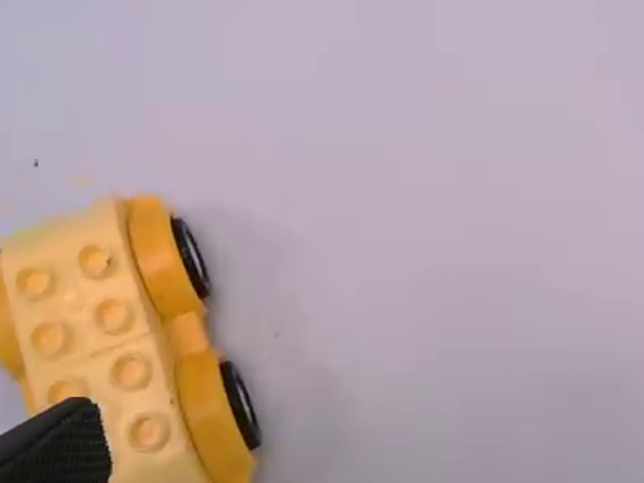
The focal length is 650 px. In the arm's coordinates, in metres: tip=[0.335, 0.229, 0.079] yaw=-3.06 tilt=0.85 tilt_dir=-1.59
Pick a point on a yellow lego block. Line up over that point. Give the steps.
Yellow lego block: at (86, 308)
Spot straight below the gripper: (374, 446)
Error right in the picture ≈ -0.079 m
Error up in the picture ≈ 0.033 m
Picture right, in the arm's axes = (cos(yaw), sin(yaw)) = (cos(-3.06), sin(-3.06)) = (-0.997, -0.082)
Picture up, in the arm's axes = (-sin(yaw), cos(yaw)) = (0.082, -0.997)
Move = error right × picture right + error up × picture up = -0.079 × (-0.997, -0.082) + 0.033 × (0.082, -0.997) = (0.081, -0.026) m
Target = tip + move = (0.335, 0.229) + (0.081, -0.026) = (0.416, 0.203) m
Distance to move = √(0.081² + (-0.026)²) = 0.085 m
Lined up to begin with (within 0.02 m)? 0.085 ≥ 0.02, so no
